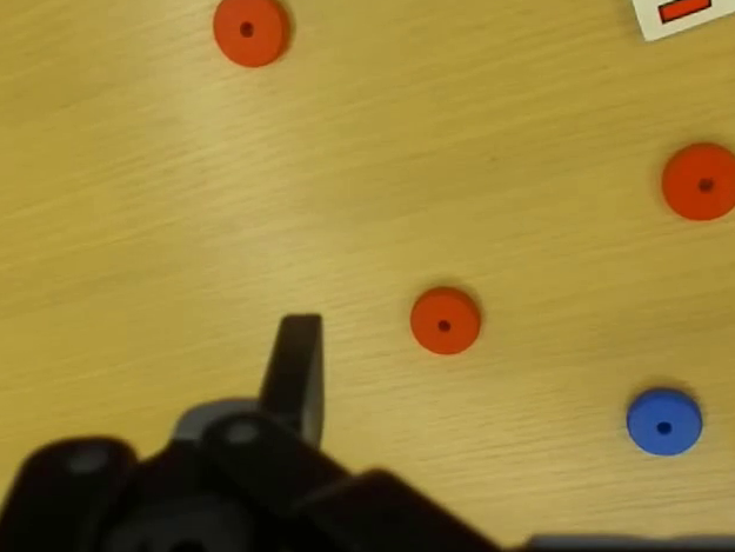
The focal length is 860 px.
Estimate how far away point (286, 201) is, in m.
0.461
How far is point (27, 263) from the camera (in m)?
0.507
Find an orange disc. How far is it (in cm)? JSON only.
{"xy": [252, 26], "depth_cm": 42.5}
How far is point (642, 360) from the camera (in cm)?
45.6
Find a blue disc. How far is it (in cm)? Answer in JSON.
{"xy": [665, 420], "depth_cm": 45.7}
